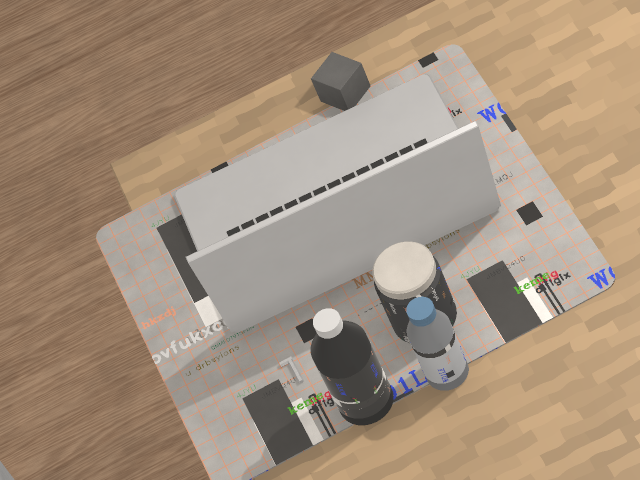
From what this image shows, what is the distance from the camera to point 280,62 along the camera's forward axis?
4.198 metres

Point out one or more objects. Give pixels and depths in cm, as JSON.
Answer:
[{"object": "bottle", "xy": [350, 369], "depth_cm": 246.0}, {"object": "laptop", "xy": [340, 215], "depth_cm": 251.9}]

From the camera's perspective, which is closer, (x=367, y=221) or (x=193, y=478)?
(x=367, y=221)

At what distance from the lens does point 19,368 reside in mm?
3950

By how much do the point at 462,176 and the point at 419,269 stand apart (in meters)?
0.121

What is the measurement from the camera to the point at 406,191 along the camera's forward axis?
253.3cm

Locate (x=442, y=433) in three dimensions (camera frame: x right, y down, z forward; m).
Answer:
(0.134, 0.212, 2.516)

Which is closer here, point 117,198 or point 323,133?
point 323,133

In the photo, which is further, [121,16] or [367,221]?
[121,16]

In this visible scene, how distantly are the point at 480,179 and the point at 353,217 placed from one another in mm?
157

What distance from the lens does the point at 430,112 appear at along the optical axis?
2.768 metres

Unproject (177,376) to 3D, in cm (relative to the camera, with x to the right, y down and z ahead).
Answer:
(-16.5, 15.8, 265.7)

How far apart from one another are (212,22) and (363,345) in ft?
6.333

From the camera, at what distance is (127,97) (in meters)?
4.252

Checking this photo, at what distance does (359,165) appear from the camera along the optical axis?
275.0 cm

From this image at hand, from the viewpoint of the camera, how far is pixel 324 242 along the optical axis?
256.0cm

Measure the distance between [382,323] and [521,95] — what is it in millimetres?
349

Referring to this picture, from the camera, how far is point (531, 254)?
2620 millimetres
